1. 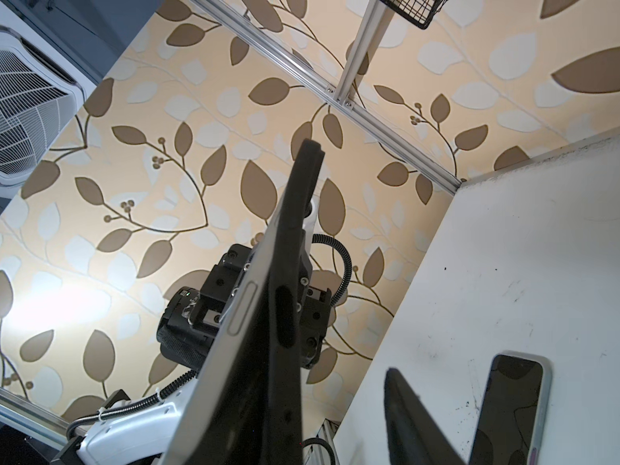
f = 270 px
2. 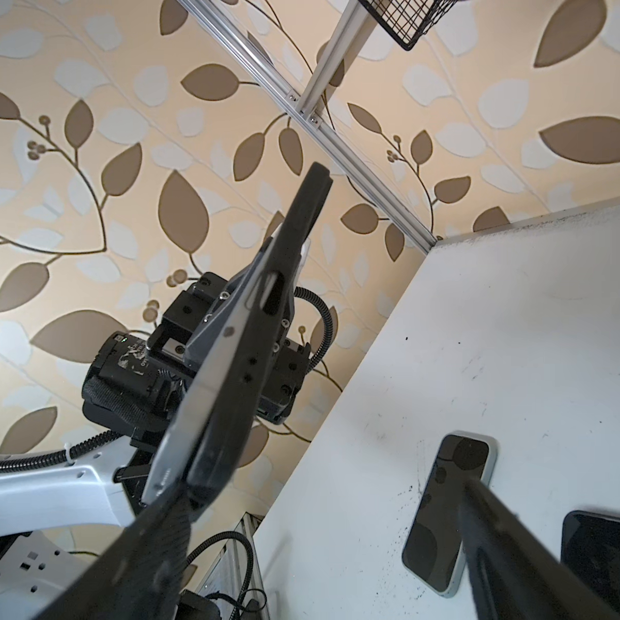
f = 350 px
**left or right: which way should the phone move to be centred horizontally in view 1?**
left

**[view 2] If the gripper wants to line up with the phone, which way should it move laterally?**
right

